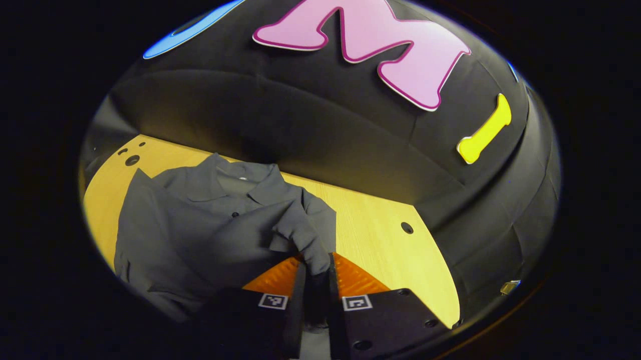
Camera distance of the surface at <386, 266>?
11.0 inches
Need depth of the surface at <213, 181> from the camera.
10.7 inches
Is it more than 8 inches from the camera to the surface at <263, 164>?
yes
Please report the distance between the lens and the surface at <299, 175>.
16.2 inches
Which is farther from the spot the photo was taken from, the surface at <257, 152> or the surface at <268, 117>?
the surface at <257, 152>
From the viewpoint of this shot, is the surface at <428, 134> under 6 inches away?
no
